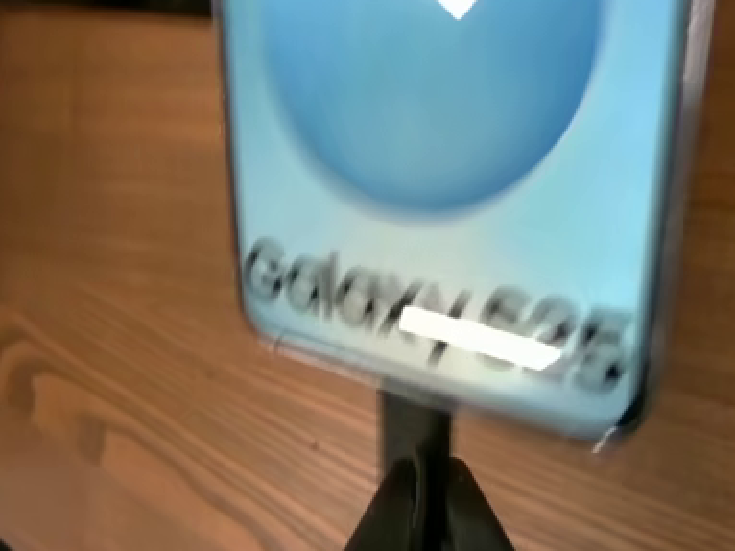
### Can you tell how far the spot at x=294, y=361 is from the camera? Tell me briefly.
About 38.4cm from the camera.

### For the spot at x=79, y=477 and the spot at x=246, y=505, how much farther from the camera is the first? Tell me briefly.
14.2cm behind.

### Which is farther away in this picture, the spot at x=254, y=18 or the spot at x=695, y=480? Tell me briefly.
That's the spot at x=695, y=480.

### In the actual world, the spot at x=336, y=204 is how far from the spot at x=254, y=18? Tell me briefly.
About 3.0cm apart.

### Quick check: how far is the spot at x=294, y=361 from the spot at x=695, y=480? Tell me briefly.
I'd say 22.9cm.

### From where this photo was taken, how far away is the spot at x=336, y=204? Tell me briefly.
9.0cm.

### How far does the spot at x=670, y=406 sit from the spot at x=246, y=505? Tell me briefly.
They're about 28.4cm apart.

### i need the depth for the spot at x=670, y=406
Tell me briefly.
Roughly 24.4cm from the viewpoint.

